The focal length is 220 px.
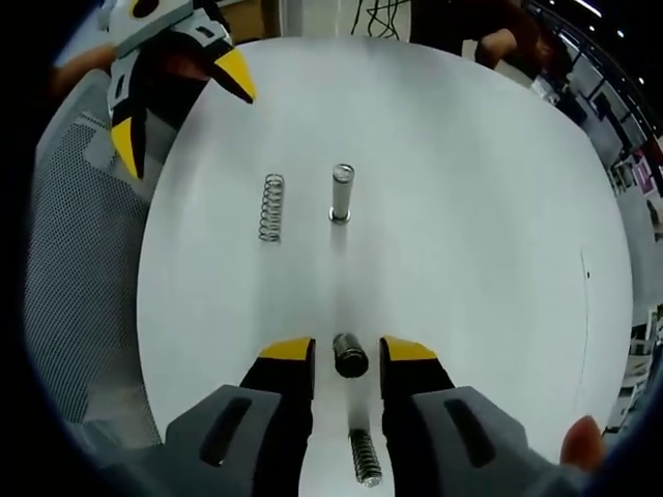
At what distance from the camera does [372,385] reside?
0.431ft

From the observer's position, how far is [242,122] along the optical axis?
0.194 m

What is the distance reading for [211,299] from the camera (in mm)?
143

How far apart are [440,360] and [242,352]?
0.479ft

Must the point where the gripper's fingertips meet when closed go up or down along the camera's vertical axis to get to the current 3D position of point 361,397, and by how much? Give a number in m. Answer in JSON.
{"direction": "down", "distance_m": 0.044}

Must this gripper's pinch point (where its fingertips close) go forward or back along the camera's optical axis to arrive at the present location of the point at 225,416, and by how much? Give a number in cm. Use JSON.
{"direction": "back", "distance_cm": 8.0}

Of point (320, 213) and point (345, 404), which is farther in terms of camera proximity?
point (320, 213)

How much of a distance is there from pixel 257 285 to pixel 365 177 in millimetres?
121

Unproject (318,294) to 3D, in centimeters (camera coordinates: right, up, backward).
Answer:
(-1.4, -3.3, -14.9)

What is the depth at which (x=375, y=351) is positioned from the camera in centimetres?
13.9

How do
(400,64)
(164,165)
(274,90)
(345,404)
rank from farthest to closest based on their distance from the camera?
(400,64), (274,90), (164,165), (345,404)

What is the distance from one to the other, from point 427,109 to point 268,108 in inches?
7.35

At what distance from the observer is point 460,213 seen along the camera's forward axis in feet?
0.572

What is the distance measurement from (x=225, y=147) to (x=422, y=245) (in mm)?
205

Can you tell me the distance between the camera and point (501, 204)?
7.18 inches

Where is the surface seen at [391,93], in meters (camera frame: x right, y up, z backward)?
(0.064, 0.190, -0.219)

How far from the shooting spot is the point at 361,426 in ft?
0.396

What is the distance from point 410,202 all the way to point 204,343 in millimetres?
199

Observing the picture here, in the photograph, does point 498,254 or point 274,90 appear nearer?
point 498,254

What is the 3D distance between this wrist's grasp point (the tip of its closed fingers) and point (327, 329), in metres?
0.021

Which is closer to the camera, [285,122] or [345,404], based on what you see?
[345,404]

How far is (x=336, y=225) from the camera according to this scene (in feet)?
0.539

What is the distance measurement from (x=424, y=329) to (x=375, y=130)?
185 millimetres

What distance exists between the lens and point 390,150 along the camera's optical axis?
0.189 meters

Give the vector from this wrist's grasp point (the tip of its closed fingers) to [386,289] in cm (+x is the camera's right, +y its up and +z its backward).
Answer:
(3.0, 3.2, -2.7)

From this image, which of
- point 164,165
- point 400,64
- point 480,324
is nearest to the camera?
point 480,324

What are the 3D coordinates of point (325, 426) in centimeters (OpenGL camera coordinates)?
(-1.0, -12.9, -12.0)
